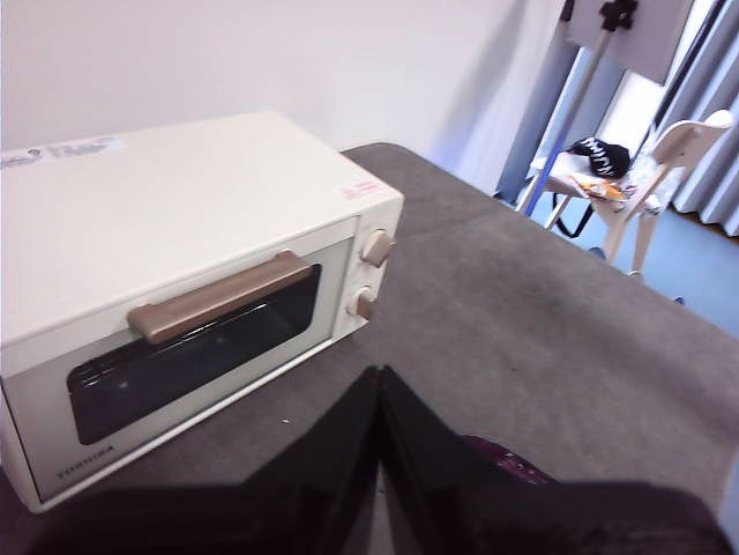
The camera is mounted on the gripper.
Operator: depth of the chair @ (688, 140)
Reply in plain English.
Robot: The chair @ (688, 140) sits about 160.3 centimetres away.
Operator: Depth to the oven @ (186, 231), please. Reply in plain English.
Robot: 39.3 centimetres, roughly.
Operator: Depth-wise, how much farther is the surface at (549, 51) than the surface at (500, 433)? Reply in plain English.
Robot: By about 95.8 centimetres.
